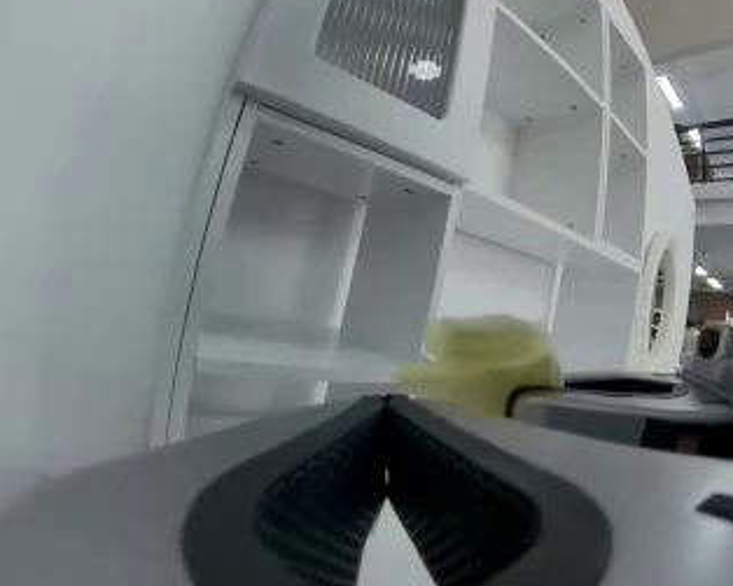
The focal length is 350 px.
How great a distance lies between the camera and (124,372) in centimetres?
49.6

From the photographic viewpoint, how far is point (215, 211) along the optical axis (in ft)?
0.973

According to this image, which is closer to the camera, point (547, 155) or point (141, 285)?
point (141, 285)

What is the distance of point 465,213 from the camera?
58.3cm

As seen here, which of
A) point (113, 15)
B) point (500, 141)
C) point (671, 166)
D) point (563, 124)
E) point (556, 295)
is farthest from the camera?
point (671, 166)

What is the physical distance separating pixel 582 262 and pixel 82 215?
1.052 meters

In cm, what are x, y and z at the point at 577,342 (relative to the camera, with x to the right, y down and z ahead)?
(59.8, 15.7, 92.4)

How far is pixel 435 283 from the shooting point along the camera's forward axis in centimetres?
43.6

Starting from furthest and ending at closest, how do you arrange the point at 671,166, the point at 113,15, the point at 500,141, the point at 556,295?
the point at 671,166
the point at 556,295
the point at 500,141
the point at 113,15

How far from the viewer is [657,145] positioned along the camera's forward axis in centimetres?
142.5

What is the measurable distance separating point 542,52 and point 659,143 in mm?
1628

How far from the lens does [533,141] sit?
2.511 feet

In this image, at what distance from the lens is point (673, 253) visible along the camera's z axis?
1506 mm

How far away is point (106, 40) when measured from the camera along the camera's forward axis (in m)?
0.390

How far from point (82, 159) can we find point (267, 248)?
32.4 cm

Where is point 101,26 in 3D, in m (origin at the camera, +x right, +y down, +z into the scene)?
(-0.430, -0.399, 0.379)

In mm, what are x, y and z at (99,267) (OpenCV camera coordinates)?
(-404, -25, 463)

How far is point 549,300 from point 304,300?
0.773m

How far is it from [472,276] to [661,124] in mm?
1772

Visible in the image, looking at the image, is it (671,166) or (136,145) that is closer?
(136,145)

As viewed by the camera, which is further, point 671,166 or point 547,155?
point 671,166

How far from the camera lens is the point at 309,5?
28.1cm

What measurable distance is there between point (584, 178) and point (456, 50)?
1.482 ft
